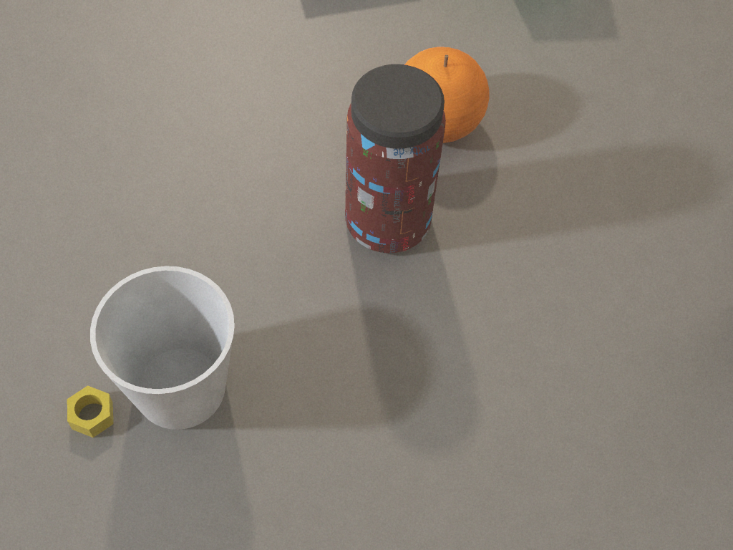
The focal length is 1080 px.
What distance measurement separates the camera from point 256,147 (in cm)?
78.5

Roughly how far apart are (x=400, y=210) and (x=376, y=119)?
79 millimetres

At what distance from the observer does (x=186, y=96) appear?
0.806 metres

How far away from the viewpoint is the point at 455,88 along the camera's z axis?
0.742 metres

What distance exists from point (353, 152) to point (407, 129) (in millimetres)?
47

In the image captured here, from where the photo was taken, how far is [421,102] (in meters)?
0.639

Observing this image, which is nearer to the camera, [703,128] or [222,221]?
[222,221]

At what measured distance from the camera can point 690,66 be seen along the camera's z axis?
83.4 centimetres

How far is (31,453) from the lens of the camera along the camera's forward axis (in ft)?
2.182

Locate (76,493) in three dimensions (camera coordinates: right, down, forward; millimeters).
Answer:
(-175, 132, 653)

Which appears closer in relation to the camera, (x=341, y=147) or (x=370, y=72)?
(x=370, y=72)

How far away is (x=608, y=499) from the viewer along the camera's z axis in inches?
26.01

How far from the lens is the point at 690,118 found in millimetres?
809

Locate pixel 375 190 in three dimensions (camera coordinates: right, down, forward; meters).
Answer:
(0.006, -0.053, 0.675)

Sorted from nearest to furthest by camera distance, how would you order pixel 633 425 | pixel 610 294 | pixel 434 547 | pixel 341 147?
pixel 434 547, pixel 633 425, pixel 610 294, pixel 341 147

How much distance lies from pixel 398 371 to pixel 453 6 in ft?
1.057

